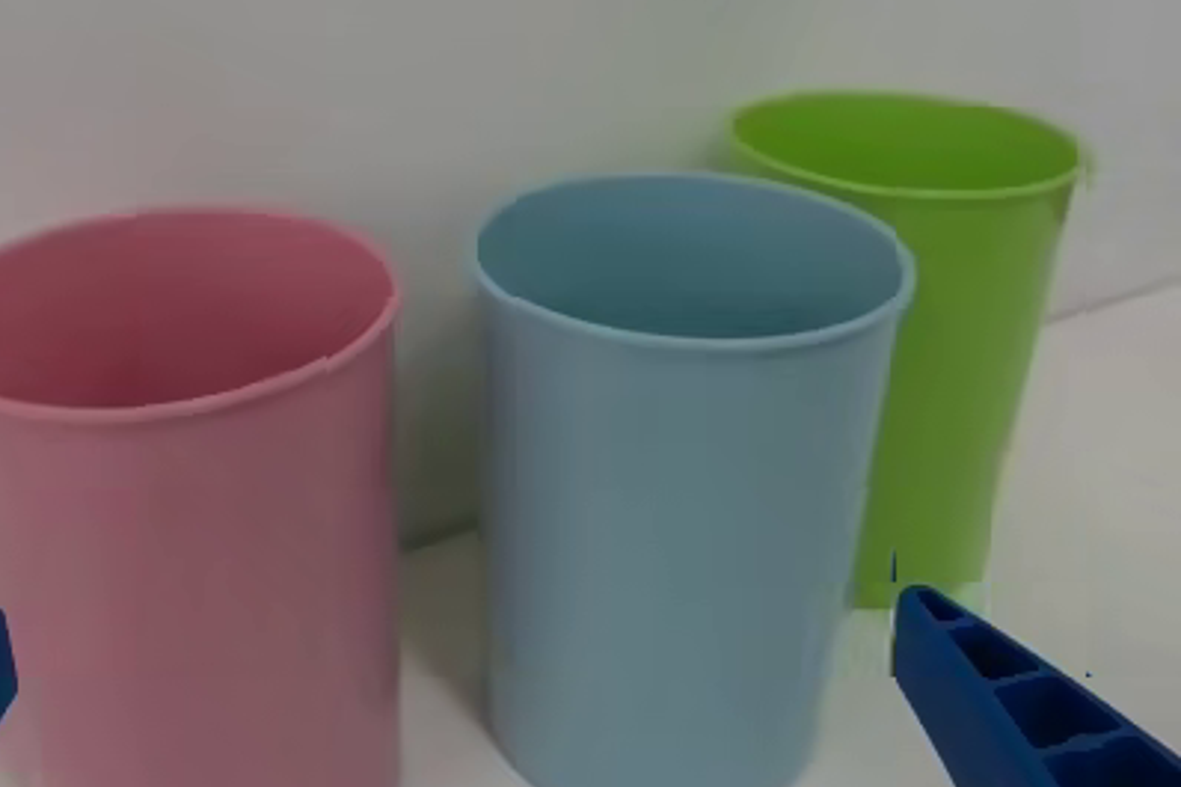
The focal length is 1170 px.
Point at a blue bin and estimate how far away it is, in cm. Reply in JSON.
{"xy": [686, 491], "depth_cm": 39.1}
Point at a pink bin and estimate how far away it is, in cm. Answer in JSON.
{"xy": [167, 550], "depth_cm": 35.3}
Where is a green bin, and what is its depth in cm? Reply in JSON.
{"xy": [948, 298], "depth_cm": 50.6}
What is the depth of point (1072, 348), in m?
0.803
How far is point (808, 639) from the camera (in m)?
0.444
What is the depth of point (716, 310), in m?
0.515
